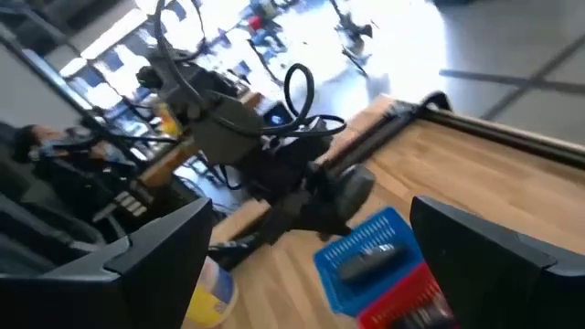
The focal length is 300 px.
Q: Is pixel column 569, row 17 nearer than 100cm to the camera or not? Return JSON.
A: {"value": false}
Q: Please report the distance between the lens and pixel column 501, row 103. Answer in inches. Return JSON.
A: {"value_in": 65.8}
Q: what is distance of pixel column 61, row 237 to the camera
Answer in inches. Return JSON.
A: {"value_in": 20.3}
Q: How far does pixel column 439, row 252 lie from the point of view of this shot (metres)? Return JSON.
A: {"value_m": 0.091}
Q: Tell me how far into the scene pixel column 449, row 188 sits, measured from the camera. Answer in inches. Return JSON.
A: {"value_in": 19.8}
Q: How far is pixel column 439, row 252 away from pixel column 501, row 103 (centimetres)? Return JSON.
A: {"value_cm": 198.9}
